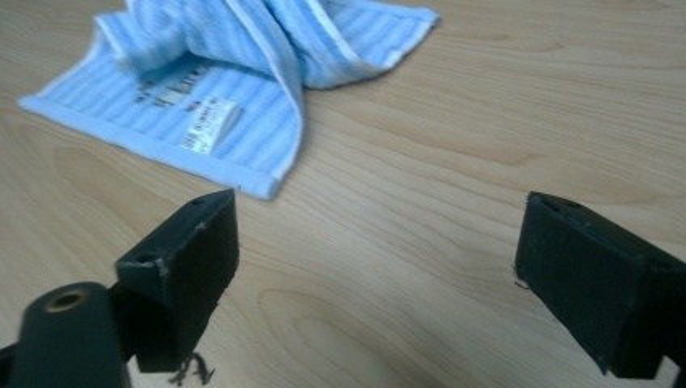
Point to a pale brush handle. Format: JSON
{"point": null}

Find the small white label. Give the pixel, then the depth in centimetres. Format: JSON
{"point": [211, 123], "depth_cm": 22}

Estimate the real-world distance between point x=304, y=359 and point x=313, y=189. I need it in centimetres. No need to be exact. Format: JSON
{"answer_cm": 8}

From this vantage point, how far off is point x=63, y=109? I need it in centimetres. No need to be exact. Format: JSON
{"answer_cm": 27}

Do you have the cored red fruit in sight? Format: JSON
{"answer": false}

